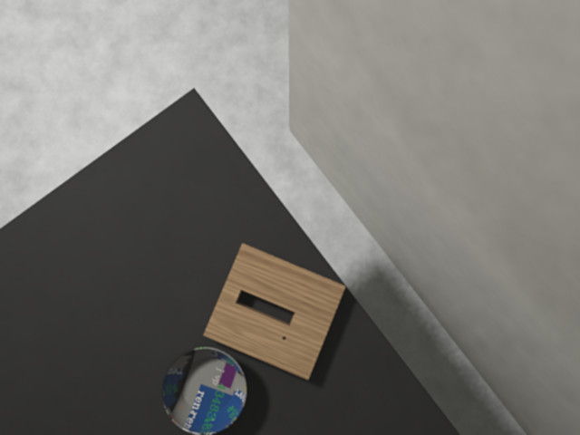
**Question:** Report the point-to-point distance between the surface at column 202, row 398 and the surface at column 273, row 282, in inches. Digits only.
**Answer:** 7

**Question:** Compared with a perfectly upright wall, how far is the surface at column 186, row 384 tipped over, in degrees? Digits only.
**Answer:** 88

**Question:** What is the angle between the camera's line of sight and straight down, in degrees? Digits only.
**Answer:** 6

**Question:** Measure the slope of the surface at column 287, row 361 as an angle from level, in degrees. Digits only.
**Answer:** 0

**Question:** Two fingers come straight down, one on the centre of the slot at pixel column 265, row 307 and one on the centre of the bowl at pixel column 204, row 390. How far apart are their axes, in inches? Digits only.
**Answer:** 5

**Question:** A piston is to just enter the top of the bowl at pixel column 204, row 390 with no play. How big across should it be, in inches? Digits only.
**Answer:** 4

